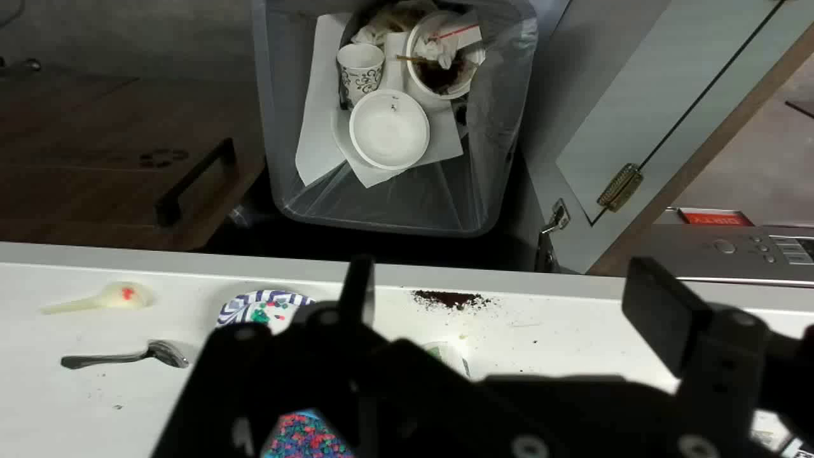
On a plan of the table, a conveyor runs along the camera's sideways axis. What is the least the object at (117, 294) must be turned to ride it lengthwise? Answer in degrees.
10°
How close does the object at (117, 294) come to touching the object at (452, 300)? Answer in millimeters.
291 millimetres
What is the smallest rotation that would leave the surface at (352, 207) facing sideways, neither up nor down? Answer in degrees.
15°
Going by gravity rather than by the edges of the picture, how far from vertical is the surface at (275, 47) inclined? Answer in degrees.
18°
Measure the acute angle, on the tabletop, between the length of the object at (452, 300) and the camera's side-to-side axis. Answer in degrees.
1°
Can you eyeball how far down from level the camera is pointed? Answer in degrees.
57°
